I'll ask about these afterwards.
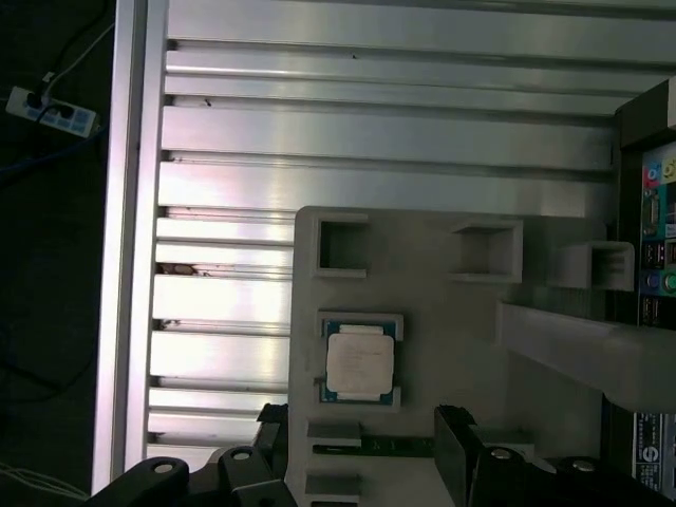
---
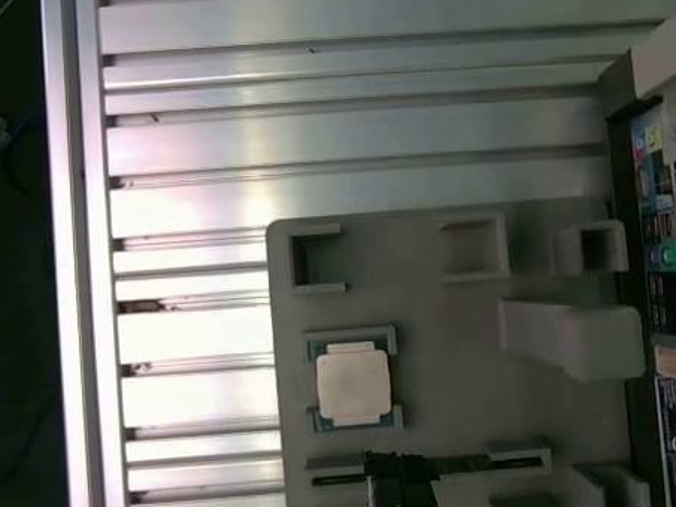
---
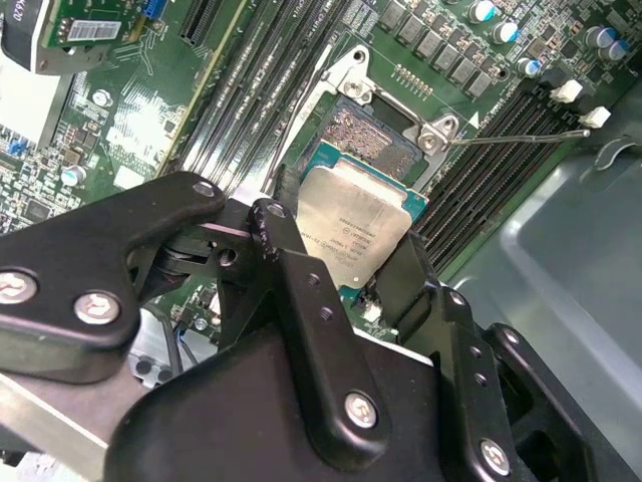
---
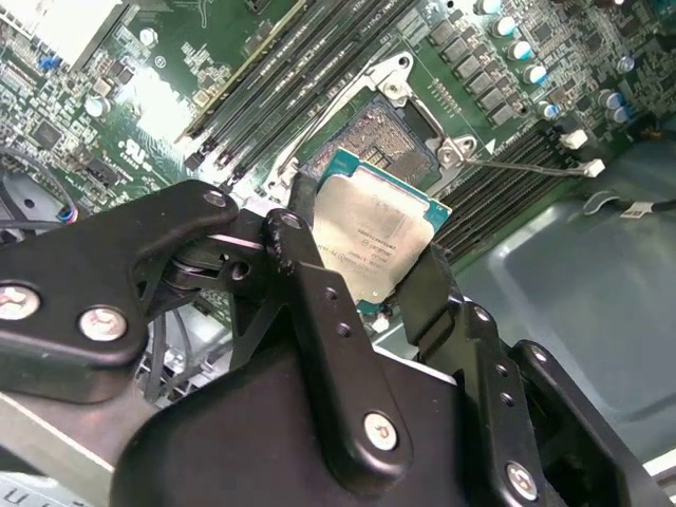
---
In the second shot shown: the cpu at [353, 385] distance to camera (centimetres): 35
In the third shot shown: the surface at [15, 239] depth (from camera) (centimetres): 6
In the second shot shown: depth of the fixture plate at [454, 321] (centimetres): 36
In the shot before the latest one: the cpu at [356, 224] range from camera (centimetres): 14
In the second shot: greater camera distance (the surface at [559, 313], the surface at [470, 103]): surface at [470, 103]
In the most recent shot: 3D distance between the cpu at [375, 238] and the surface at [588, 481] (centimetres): 9
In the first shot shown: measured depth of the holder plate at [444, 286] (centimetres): 29
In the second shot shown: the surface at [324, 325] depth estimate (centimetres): 37
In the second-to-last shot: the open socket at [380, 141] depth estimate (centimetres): 20
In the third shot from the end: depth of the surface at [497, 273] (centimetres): 33
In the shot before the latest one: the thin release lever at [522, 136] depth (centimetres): 20
